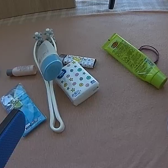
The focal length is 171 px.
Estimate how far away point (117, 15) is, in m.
0.464
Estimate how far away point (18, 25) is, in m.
0.497
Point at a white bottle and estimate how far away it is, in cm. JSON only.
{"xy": [48, 58], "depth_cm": 29.0}
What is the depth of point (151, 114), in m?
0.270
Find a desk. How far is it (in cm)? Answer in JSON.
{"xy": [122, 146], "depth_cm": 24.0}
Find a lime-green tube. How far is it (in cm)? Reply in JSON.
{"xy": [133, 61], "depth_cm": 32.9}
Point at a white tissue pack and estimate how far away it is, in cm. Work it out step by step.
Pixel: (77, 84)
Edge pixels: (63, 90), (87, 71)
Apparent size = sqrt((87 - 63)**2 + (90 - 71)**2) = 31 px
Physical size ~ 5.5 cm
Depth = focal length * physical size / apparent size = 171 * 5.5 / 31 = 30.3 cm
